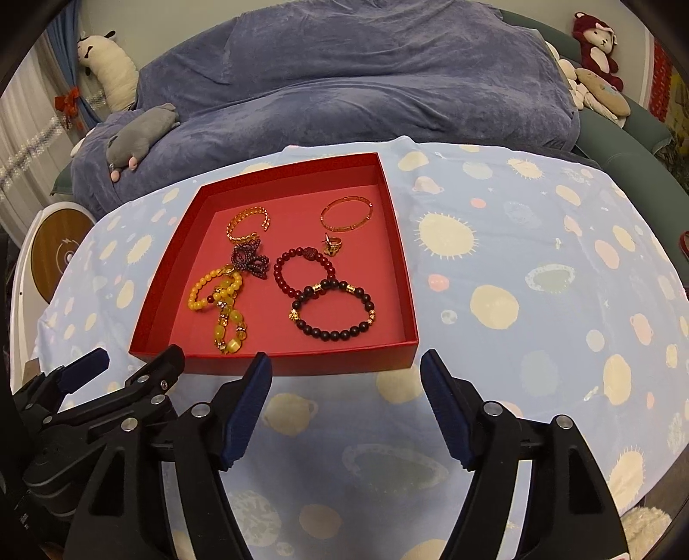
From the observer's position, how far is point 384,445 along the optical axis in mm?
163

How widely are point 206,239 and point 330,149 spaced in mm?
245

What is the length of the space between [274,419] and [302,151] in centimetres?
40.3

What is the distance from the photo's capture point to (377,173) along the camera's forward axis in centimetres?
29.6

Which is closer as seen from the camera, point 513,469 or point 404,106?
point 513,469

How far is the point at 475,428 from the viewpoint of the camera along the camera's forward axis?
0.212 ft

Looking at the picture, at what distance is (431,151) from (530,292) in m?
0.264

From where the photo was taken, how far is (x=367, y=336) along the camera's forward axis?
0.210 metres

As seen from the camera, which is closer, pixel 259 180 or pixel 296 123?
pixel 259 180

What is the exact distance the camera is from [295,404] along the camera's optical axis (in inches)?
7.40

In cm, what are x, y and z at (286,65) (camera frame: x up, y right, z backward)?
(98.3, -26.0, -83.9)

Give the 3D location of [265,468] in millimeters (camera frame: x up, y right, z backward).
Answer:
(-133, -60, -161)

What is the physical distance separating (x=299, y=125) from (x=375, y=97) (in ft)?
0.860

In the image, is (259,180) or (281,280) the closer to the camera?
(281,280)

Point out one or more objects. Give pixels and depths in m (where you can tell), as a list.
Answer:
- thin gold bangle [346, 213]
- purple beaded bow [249, 261]: 0.263 m
- cloth-covered table [538, 280]: 0.215 m
- dark bead bracelet [333, 312]
- chunky yellow-and-gold bracelet [228, 328]
- shallow red box [400, 268]

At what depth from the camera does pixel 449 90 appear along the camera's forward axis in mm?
689

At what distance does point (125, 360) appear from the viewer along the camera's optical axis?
22.3 centimetres

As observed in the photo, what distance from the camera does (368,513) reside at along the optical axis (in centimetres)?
13.5
